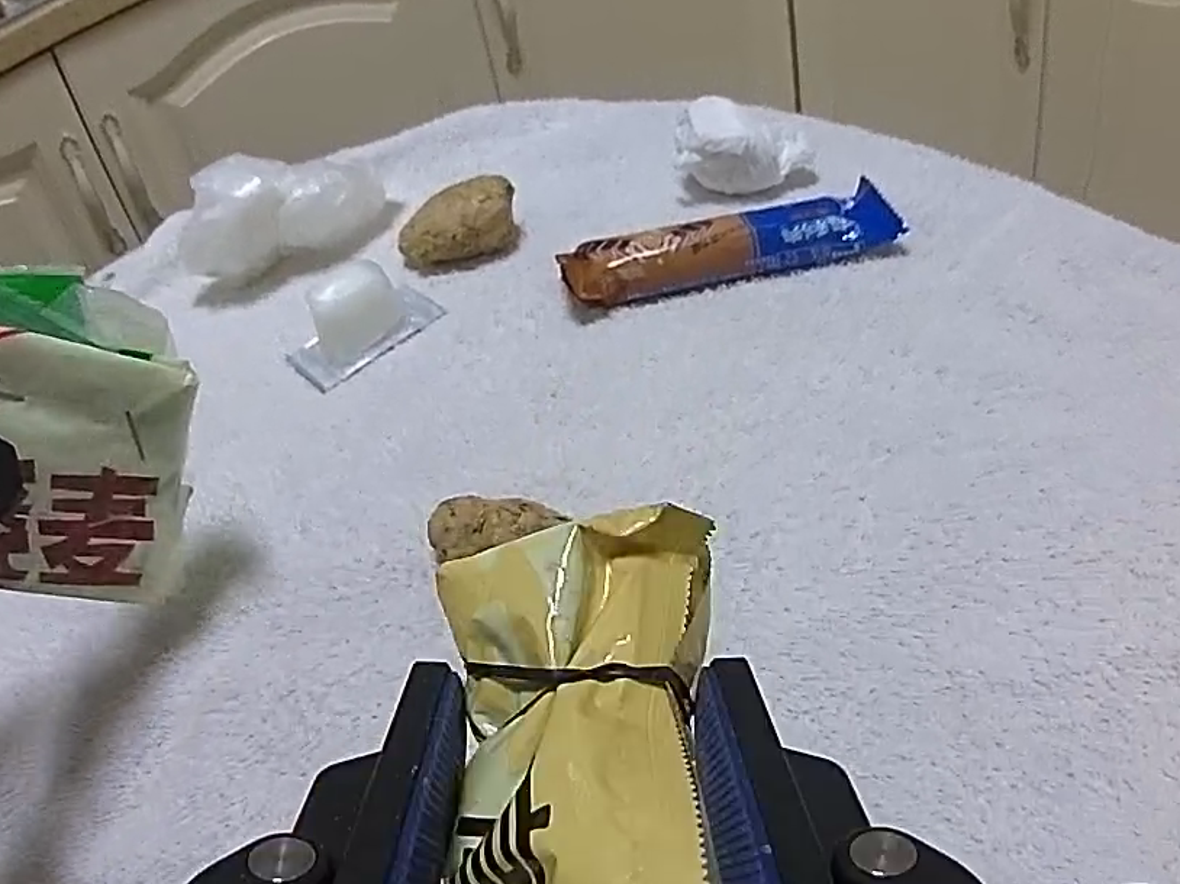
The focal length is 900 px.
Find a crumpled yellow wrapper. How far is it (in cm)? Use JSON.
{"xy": [576, 812], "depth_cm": 10.0}
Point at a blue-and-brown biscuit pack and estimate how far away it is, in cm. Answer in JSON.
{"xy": [732, 254], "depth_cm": 27.7}
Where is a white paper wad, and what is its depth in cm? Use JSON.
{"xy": [732, 144], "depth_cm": 30.4}
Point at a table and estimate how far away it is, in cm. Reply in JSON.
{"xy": [1029, 589], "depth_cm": 18.1}
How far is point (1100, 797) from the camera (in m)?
0.143
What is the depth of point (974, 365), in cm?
23.5
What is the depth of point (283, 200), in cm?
32.9
